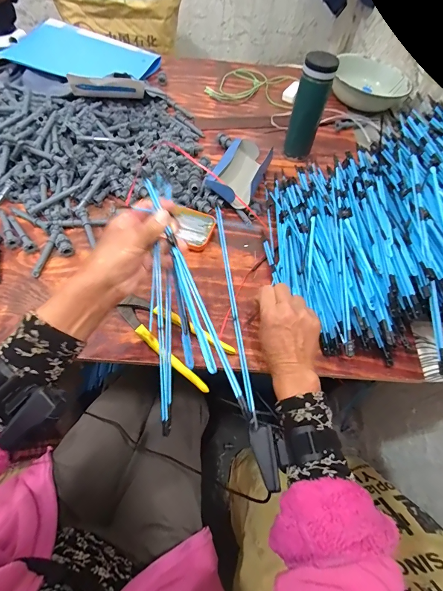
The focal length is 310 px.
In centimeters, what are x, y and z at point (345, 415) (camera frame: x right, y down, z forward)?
(42.7, 41.1, 107.2)

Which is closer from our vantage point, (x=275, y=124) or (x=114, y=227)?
(x=114, y=227)

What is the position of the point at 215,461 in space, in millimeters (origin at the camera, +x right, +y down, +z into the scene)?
(-20, 574, 1078)

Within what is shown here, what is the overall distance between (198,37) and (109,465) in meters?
2.068

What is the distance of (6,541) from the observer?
0.386 m

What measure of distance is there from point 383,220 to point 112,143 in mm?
534

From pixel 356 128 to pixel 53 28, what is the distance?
86.5 cm

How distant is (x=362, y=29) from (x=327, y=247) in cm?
141.7

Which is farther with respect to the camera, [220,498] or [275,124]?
[220,498]

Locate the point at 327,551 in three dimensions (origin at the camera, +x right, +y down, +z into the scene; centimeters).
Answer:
(9.2, 22.2, 27.1)

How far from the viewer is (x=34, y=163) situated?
0.593 metres

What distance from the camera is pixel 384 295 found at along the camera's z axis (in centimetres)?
43.5

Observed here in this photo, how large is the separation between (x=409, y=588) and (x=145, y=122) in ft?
3.231

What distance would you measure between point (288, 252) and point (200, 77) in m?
0.666

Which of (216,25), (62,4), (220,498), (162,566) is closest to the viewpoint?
(162,566)

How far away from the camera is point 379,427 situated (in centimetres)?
96.8

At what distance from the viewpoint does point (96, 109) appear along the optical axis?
686 millimetres

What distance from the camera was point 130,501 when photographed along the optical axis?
543mm

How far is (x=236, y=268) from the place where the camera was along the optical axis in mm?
530

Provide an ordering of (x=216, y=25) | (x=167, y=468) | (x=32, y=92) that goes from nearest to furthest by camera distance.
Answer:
(x=167, y=468)
(x=32, y=92)
(x=216, y=25)

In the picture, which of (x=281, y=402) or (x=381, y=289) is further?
(x=381, y=289)

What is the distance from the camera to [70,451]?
563 mm

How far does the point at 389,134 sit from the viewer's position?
538 millimetres
